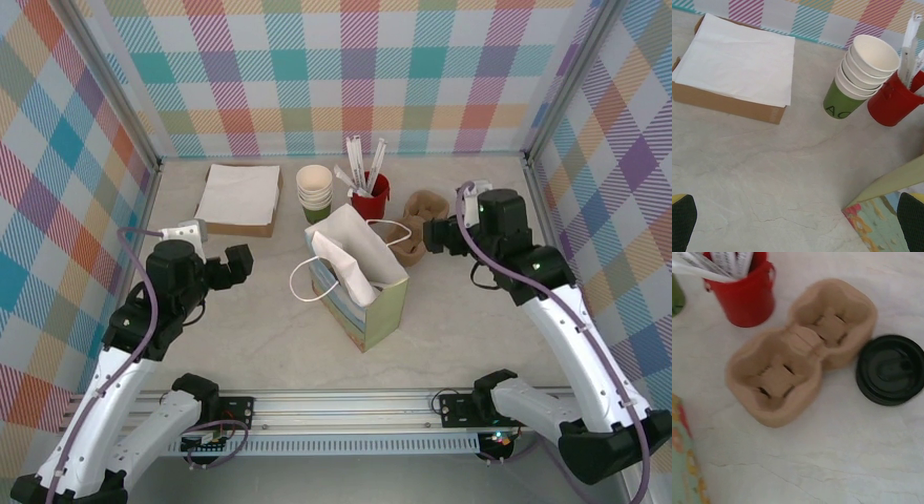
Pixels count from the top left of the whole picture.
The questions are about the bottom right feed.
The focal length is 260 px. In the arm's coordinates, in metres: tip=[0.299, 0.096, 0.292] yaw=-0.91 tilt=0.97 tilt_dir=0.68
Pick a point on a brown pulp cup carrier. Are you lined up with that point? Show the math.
Brown pulp cup carrier: at (802, 356)
Where the gripper would land, going straight down: (804, 476)
Gap right in the image ≈ 0.001 m
Gap up in the image ≈ 0.130 m
Image right, in the arm's axes = (cos(yaw), sin(yaw)) = (cos(-0.91), sin(-0.91)) = (0.614, -0.790)
Image up, in the arm's axes = (-sin(yaw), cos(yaw)) = (0.790, 0.614)
Move = gap right * image right + gap up * image up = 0.001 * (0.614, -0.790) + 0.130 * (0.790, 0.614) = (0.103, 0.079) m
New position = tip + move = (0.299, 0.096) + (0.103, 0.079) = (0.402, 0.175) m
Length of the move = sqrt(0.103^2 + 0.079^2) = 0.130 m
Lined up (within 0.02 m)? 0.130 >= 0.02, so no
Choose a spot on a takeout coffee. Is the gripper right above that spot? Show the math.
Takeout coffee: at (891, 369)
Where the gripper would land, going straight down: (804, 476)
Gap right in the image ≈ 0.122 m
Gap up in the image ≈ 0.128 m
Image right, in the arm's axes = (cos(yaw), sin(yaw)) = (cos(-0.91), sin(-0.91)) = (0.614, -0.790)
Image up, in the arm's axes = (-sin(yaw), cos(yaw)) = (0.790, 0.614)
Move = gap right * image right + gap up * image up = 0.122 * (0.614, -0.790) + 0.128 * (0.790, 0.614) = (0.176, -0.018) m
New position = tip + move = (0.299, 0.096) + (0.176, -0.018) = (0.475, 0.078) m
Length of the move = sqrt(0.176^2 + (-0.018)^2) = 0.177 m
Lined up (within 0.02 m)? 0.177 >= 0.02, so no
